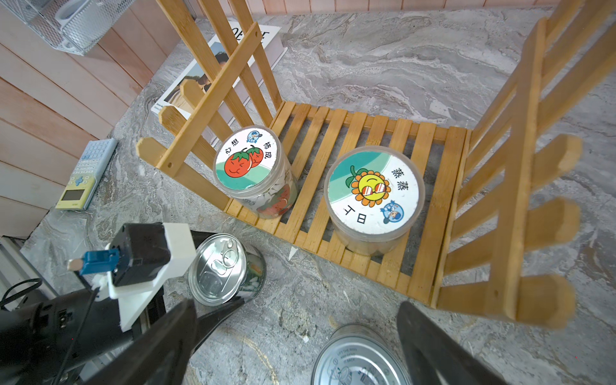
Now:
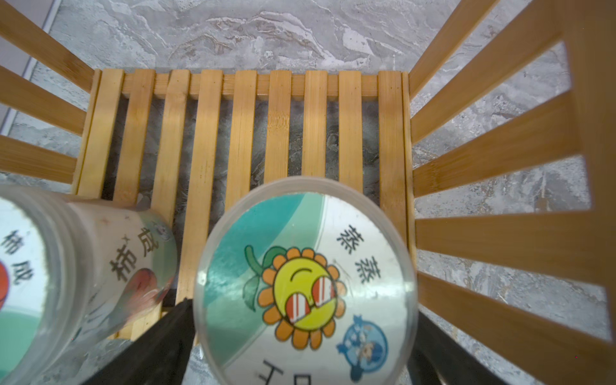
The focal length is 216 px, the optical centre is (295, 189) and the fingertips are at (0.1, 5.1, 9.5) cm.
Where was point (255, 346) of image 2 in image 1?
[346, 199]
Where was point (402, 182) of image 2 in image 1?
[449, 194]
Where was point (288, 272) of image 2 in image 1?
[366, 178]
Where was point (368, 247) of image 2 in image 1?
[405, 177]
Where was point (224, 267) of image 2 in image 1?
[340, 170]
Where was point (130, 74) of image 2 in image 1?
[298, 105]
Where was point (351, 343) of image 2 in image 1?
[387, 209]
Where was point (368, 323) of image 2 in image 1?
[397, 204]
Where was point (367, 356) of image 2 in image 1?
[393, 216]
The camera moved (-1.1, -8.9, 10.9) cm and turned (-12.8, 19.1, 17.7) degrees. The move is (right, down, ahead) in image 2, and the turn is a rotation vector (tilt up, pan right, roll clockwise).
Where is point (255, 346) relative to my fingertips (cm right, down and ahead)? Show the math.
Match in image 1: (346, 199)
Lens distortion: small
Corrected for the turn = (346, 199) rotated by (12.8, -19.1, -17.7) degrees = (267, 146)
Disparity in y = 146 - 346 = -200 px
Pixels from centre = 146 - 189 = -43 px
Depth = (focal length · move down - pixels from centre · move ahead) / disparity = (216 · (-8.9) - (-43) · 10.9) / (-200) = (-1922.4 - (-468.7)) / (-200) = -1453.7 / (-200) = 7.3 cm
Right of the camera ≈ -1.4 cm
Down from the camera ≈ 4.9 cm
Offset = (right, down, depth) - fingertips = (-1.4, 4.9, 7.3) - (0.1, 5.1, 9.5) = (-1.5, -0.2, -2.2) cm
Would closing now pinch that exact spot? maybe
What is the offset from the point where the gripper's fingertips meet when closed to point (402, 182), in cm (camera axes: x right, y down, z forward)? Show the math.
Match in image 1: (449, 194)
Lens distortion: small
Corrected for the turn = (449, 194) rotated by (12.8, -19.1, -17.7) degrees = (351, 117)
Disparity in y = 117 - 182 = -65 px
Pixels from centre = 117 - 189 = -72 px
Depth = (focal length · move down - pixels from centre · move ahead) / disparity = (216 · (-8.9) - (-72) · 10.9) / (-65) = (-1922.4 - (-784.8)) / (-65) = -1137.6 / (-65) = 17.5 cm
Right of the camera = (x - centre x) · depth / focal length = (402 - 295) · 17.5 / 216 = 8.7 cm
Down from the camera = (y - centre y) · depth / focal length = (182 - 189) · 17.5 / 216 = -0.6 cm
Offset = (right, down, depth) - fingertips = (8.7, -0.6, 17.5) - (0.1, 5.1, 9.5) = (8.6, -5.7, 8.0) cm
Would closing now pinch that exact spot? no
